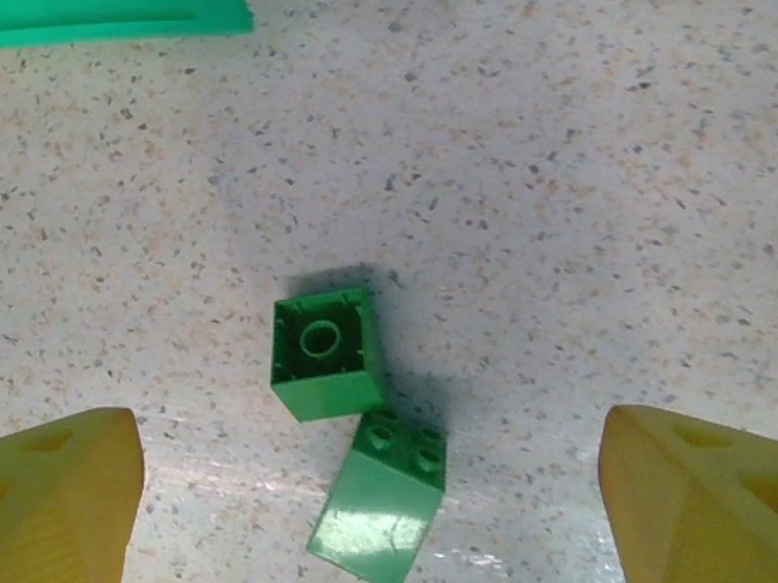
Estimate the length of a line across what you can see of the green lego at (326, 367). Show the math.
Real size ≈ 4.0 cm
Edge pixels: (316, 296), (333, 416)
Size in the image = √((333 - 316)² + (416 - 296)²) = 121 px
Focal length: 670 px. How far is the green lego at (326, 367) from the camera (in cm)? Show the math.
Distance from the camera = focal length · real size / size in the image = 670 · 4.0 / 121 = 22.1 cm
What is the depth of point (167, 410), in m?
0.247
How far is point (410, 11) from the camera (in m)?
0.223
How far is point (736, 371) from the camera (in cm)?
21.6
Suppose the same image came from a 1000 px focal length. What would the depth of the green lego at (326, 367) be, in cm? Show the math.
Distance from the camera = focal length · real size / size in the image = 1000 · 4.0 / 121 = 33.1 cm
